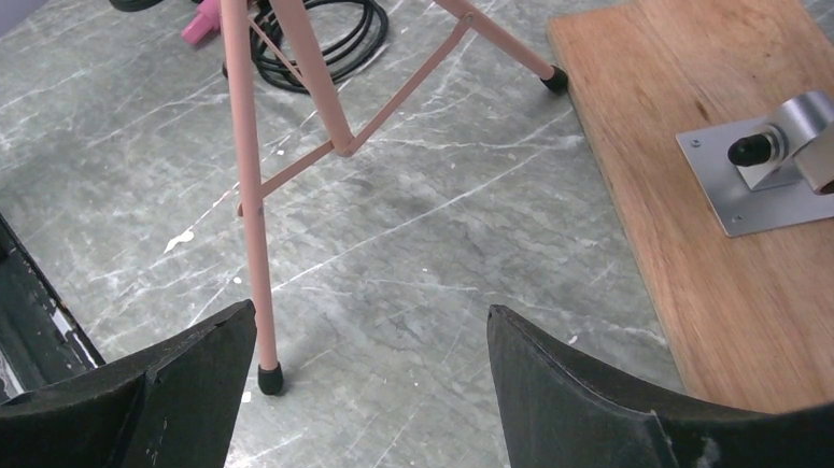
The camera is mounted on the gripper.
Question: With the origin at the pink tripod at pixel <312, 74> and x increasing to the right in the image, is the small silver metal bracket at pixel <765, 196>'s x coordinate positive or negative?
Answer: positive

Question: Working up from the photo's lower edge, would the pink tripod at pixel <312, 74> be met later than the small silver metal bracket at pixel <765, 196>?
Answer: yes

Question: Someone behind the camera has a finger on the small silver metal bracket at pixel <765, 196>. Should I tell them to slide it right or left to reach the pink tripod at pixel <312, 74>?
Answer: left

Question: If this photo were printed as a transparency, would the brown wooden board at pixel <680, 65> appear on the right or left when viewed face-up?
Answer: right

